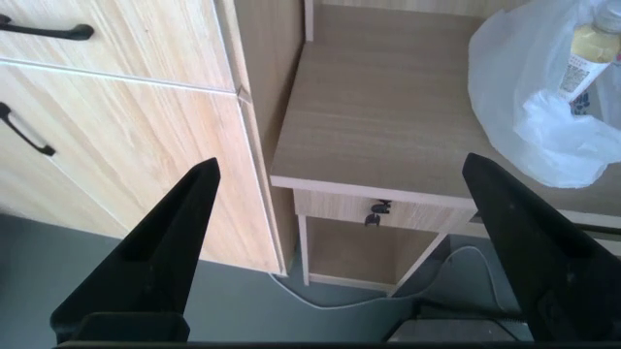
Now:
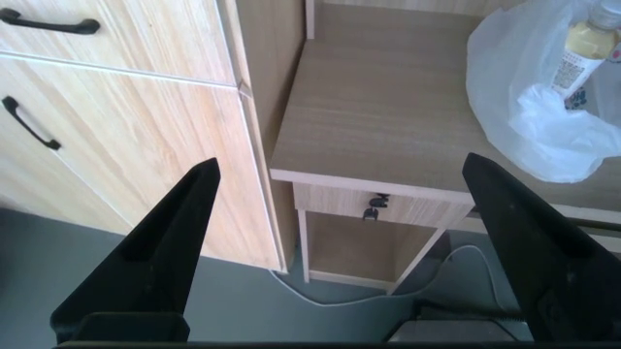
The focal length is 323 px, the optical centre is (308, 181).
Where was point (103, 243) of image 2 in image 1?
[100, 247]
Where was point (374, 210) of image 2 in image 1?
[376, 216]
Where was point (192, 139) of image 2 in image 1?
[190, 144]
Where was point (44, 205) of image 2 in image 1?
[39, 209]
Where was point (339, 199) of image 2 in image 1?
[340, 205]
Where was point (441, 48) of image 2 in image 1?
[441, 50]
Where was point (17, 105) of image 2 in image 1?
[10, 111]
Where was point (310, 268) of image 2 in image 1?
[310, 271]
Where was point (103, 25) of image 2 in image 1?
[97, 31]
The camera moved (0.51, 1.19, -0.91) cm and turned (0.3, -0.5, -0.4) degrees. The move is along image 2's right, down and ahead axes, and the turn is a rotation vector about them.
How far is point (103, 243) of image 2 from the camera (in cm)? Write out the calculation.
In image 1: (100, 247)
Lens distortion: small
Corrected for the turn = (100, 247) rotated by (-0.3, 0.5, 0.4) degrees = (103, 247)
Disparity in y = 247 - 243 = 4 px, too small to triangulate
Estimated depth ≈ 117.3 cm
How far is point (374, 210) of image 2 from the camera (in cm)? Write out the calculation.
In image 1: (376, 216)
Lens distortion: small
Corrected for the turn = (376, 216) rotated by (-0.3, 0.5, 0.4) degrees = (379, 218)
Disparity in y = 218 - 210 = 8 px, too small to triangulate
Estimated depth ≈ 50.6 cm
